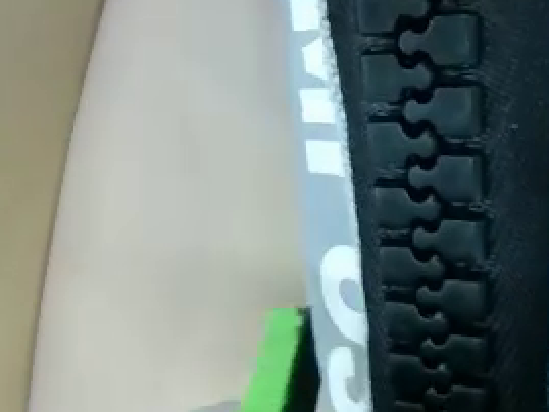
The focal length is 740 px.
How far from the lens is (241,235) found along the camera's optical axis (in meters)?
0.200

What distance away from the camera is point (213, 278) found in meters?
0.206

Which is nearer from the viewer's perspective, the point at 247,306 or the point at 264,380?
the point at 264,380

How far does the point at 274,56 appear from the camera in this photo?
0.184 meters

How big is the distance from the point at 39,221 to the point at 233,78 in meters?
0.070

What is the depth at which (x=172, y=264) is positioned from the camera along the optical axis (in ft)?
0.687

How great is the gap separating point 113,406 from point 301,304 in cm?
7.8

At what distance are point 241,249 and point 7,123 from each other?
71 mm

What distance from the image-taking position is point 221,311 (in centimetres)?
20.9

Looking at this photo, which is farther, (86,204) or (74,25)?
(86,204)

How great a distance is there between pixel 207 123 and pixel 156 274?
48 mm

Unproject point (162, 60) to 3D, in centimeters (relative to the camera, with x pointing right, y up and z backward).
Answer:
(-3.0, 3.8, -19.3)

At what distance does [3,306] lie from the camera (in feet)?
0.661

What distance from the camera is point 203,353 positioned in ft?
0.704

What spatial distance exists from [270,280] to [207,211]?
0.083 feet

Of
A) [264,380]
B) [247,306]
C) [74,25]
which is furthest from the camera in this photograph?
[247,306]

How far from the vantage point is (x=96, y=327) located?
8.83 inches

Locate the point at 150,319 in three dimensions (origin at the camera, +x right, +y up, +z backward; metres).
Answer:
(-0.037, -0.033, -0.217)

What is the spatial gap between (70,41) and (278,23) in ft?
0.174

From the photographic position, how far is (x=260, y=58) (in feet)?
0.607

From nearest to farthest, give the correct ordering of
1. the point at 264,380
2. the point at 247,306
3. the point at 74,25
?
the point at 264,380
the point at 74,25
the point at 247,306

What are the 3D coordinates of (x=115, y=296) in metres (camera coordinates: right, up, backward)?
(-0.048, -0.027, -0.219)
